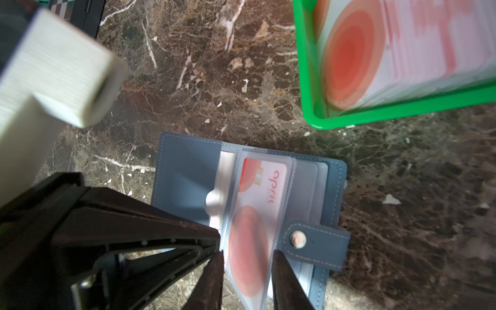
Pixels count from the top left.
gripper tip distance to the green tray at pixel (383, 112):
9.8 cm.
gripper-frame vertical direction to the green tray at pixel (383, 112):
Up.
